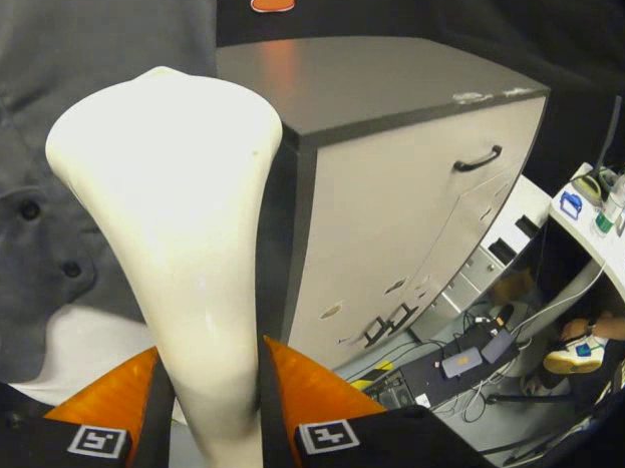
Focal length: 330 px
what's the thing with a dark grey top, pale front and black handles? a cabinet
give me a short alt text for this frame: A gripper with orange fingers holds a smooth white flared object beside a dark buttoned garment and a cabinet.
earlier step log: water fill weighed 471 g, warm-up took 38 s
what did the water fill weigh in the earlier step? The water fill weighed 471 g.
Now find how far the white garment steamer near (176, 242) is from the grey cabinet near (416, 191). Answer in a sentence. The distance separating the grey cabinet near (416, 191) and the white garment steamer near (176, 242) is roughly 29.3 centimeters.
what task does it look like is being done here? It looks like a garment is being steamed with a handheld tool.
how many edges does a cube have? 12
